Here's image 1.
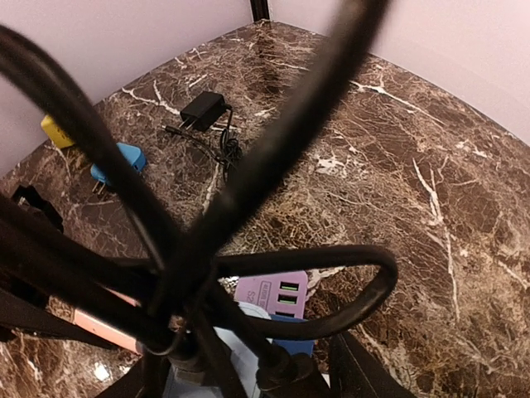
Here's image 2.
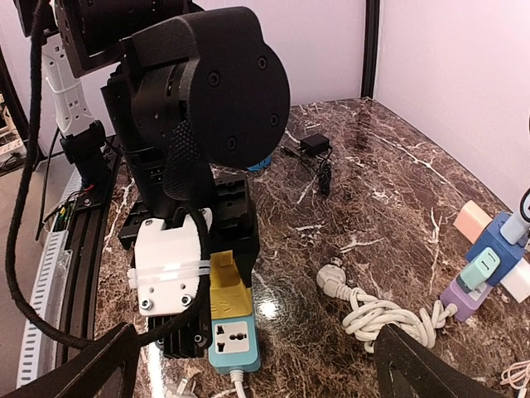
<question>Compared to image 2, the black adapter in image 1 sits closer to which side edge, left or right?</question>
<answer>left</answer>
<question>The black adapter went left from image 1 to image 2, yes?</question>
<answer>no</answer>
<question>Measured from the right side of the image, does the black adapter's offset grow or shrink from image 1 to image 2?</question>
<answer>shrink</answer>
